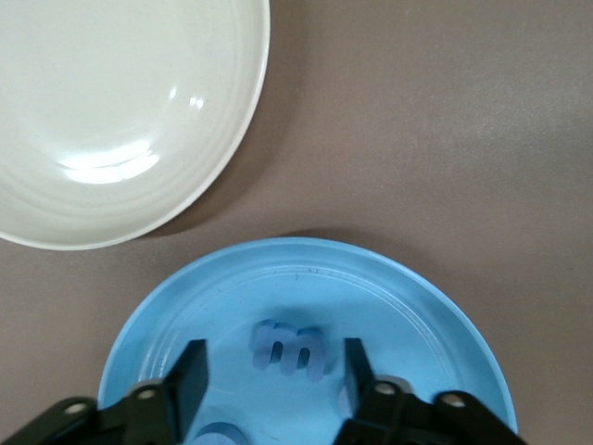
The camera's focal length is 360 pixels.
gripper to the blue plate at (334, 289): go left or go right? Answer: Going by the photo, right.
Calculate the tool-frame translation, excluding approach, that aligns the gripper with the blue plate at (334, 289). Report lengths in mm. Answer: Go 29 millimeters right and 26 millimeters up.
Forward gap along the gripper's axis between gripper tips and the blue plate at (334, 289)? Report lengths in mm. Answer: The blue plate at (334, 289) is 15 millimeters ahead.
